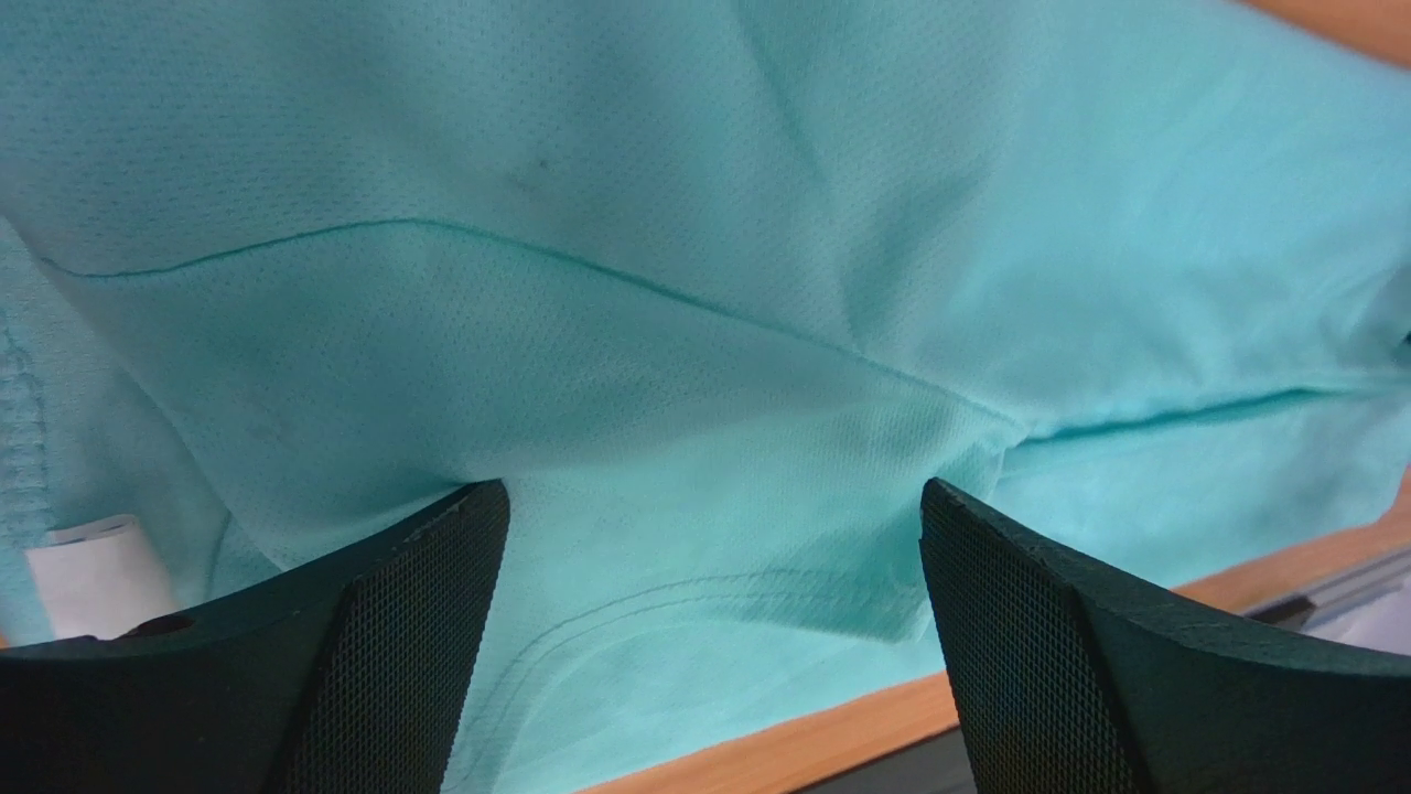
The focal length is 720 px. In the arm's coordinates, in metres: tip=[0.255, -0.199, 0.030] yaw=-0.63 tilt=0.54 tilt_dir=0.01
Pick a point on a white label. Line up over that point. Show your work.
White label: pixel (99, 571)
Spot straight below the gripper: (678, 448)
Error right in the image ~ -0.111 m
Error up in the image ~ 0.001 m
Image right, in the arm's axes = (cos(yaw), sin(yaw)) = (cos(-0.63), sin(-0.63)) = (0.808, -0.589)
Image up, in the arm's axes = (-sin(yaw), cos(yaw)) = (0.589, 0.808)
Move = error right * image right + error up * image up = -0.111 * (0.808, -0.589) + 0.001 * (0.589, 0.808) = (-0.089, 0.066) m
New position = tip + move = (0.255, -0.199) + (-0.089, 0.066) = (0.166, -0.133) m
Distance to move = sqrt((-0.089)**2 + 0.066**2) = 0.111 m
Lined up before the move (within 0.02 m)? 0.111 >= 0.02, so no
